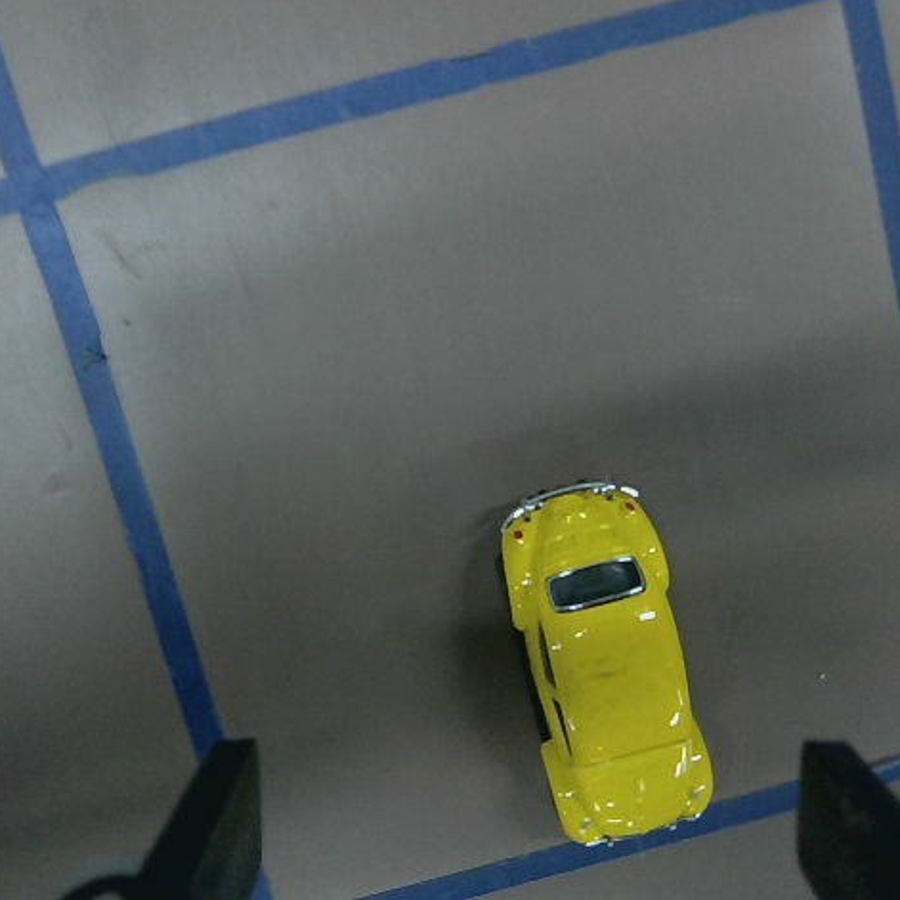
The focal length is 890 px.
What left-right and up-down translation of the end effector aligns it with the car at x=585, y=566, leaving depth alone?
2.4 cm to the right, then 1.4 cm up
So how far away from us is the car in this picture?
~24.5 cm
